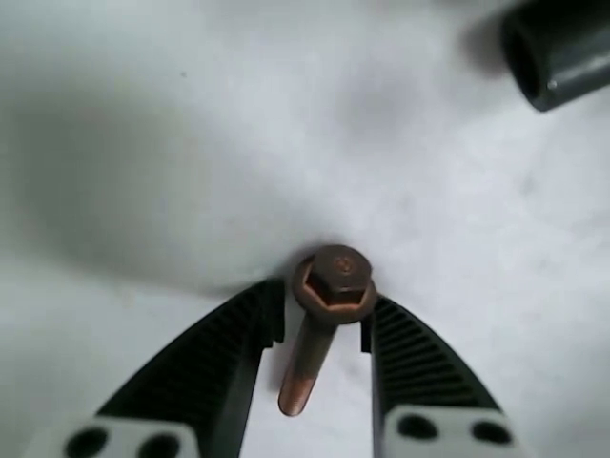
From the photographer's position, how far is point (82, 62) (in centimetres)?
10.1

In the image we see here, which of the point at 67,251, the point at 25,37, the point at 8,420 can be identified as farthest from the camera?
the point at 8,420

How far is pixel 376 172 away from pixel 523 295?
0.07 meters

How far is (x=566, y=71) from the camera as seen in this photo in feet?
0.31

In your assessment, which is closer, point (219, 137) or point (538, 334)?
point (219, 137)

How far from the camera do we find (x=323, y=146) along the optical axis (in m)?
0.11

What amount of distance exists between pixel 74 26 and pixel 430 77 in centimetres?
8.3

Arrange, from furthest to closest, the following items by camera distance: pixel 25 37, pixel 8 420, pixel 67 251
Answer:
pixel 8 420 → pixel 67 251 → pixel 25 37

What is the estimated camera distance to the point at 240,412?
101 mm

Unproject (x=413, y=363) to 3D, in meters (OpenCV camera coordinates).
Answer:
(0.024, 0.030, 0.097)

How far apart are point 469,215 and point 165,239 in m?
0.09

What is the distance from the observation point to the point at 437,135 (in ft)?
0.37

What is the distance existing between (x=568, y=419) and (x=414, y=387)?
0.474 ft

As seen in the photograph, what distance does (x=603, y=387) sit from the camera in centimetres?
17.6

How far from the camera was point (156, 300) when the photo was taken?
14.4cm

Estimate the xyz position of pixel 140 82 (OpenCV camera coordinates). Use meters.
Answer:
(-0.040, -0.035, 0.104)

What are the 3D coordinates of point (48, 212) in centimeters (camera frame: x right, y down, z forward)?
(-7.4, -0.5, 12.4)

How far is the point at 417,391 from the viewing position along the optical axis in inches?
3.46

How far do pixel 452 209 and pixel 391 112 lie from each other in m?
0.04

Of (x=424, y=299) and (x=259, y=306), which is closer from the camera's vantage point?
(x=259, y=306)

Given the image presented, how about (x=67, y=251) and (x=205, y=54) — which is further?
(x=67, y=251)

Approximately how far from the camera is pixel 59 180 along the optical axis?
0.12m

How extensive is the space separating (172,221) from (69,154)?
3.2 centimetres
